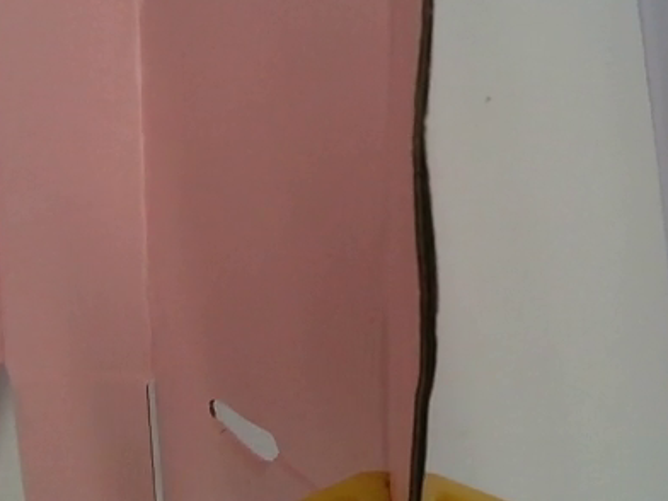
(1) does pixel column 617, row 247 sit further than 37 in away from the lens
[A] No [B] Yes
Solution: A
(2) Pick the farther one: pixel column 67, row 394 or pixel column 280, row 9.
[A] pixel column 280, row 9 [B] pixel column 67, row 394
Solution: B
(3) which one closer to camera, pixel column 181, row 111 or pixel column 467, row 437?
[A] pixel column 467, row 437 [B] pixel column 181, row 111
Solution: B
(4) please estimate depth for pixel column 534, row 212
[A] 13.1 in [B] 7.4 in
Solution: A
(5) What's the as-the-crow-flies distance from pixel column 280, row 9 to pixel column 181, row 111?
[A] 3.2 in [B] 1.0 in [C] 5.7 in [D] 1.8 in
Solution: D
